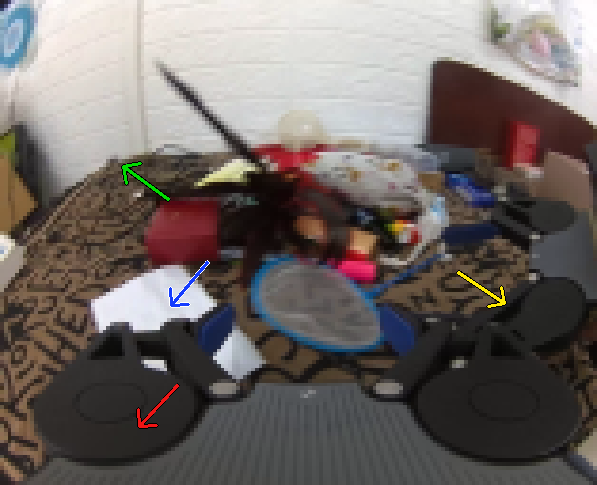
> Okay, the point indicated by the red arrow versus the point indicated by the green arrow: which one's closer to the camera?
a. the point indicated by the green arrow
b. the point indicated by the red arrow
b.
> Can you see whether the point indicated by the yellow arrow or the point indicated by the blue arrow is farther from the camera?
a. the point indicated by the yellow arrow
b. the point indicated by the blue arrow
b.
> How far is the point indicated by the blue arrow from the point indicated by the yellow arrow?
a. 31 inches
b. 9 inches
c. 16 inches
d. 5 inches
b.
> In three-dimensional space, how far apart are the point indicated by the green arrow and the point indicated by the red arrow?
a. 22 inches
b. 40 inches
a.
